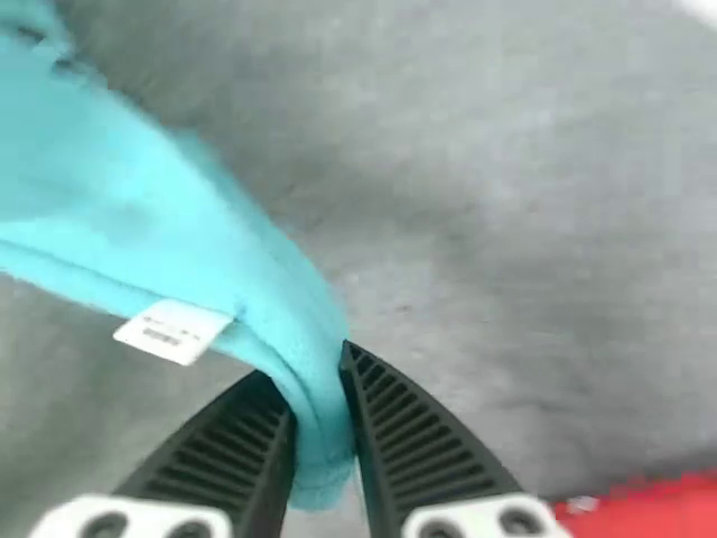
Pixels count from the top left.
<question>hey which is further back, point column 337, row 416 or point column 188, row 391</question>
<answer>point column 188, row 391</answer>
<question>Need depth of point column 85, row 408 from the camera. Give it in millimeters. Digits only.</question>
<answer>266</answer>
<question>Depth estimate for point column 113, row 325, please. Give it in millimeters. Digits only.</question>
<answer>271</answer>
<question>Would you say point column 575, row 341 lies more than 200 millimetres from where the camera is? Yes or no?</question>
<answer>yes</answer>
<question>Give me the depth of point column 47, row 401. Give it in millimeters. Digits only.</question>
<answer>264</answer>
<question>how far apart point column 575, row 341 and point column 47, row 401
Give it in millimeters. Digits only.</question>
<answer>293</answer>
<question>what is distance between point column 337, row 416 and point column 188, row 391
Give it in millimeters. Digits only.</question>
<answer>180</answer>
